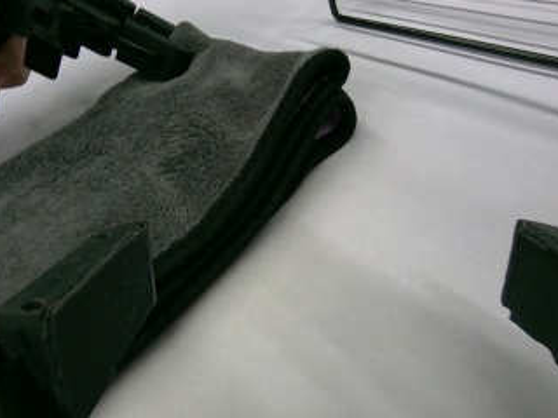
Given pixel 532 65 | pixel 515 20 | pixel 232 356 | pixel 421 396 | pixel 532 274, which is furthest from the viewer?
pixel 515 20

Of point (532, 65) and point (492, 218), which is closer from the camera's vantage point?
point (492, 218)

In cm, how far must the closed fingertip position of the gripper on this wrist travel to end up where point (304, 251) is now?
4.1

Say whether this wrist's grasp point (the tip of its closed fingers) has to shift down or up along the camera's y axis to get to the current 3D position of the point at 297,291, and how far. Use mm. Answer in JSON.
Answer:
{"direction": "down", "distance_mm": 25}

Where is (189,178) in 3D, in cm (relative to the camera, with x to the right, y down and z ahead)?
(-4.0, -1.4, 16.9)

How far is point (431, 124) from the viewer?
0.561 feet

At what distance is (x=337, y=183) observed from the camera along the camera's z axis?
16.7 cm

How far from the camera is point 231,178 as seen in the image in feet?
0.52

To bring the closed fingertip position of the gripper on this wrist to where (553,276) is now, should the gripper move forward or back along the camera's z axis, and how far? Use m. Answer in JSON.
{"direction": "back", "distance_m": 0.039}

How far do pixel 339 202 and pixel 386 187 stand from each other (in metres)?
0.02

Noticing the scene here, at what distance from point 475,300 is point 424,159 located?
6.5 cm

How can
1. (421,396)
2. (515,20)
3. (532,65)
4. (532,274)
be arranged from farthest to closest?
(515,20) → (532,65) → (421,396) → (532,274)

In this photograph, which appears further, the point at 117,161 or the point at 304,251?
the point at 117,161

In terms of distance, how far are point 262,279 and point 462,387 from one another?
0.254 feet

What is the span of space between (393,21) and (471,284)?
0.17m

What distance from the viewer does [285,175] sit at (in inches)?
6.38

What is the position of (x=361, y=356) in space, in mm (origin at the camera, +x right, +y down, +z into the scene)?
(27, 48, 122)

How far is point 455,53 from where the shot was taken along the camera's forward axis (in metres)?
0.20

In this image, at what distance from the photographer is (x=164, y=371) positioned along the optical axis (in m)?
0.14

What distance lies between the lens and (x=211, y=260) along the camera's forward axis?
0.15m

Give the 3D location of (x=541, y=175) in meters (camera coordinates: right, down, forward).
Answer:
(0.100, -0.013, 0.140)

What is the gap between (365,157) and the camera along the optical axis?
17.1 cm

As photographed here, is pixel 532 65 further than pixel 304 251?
Yes

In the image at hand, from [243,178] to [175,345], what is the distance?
7.0cm

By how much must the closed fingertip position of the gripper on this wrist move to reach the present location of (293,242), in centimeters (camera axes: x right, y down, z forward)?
(-0.7, 0.8, 4.4)

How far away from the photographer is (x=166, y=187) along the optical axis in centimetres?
17.0

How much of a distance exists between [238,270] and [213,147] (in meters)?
0.06
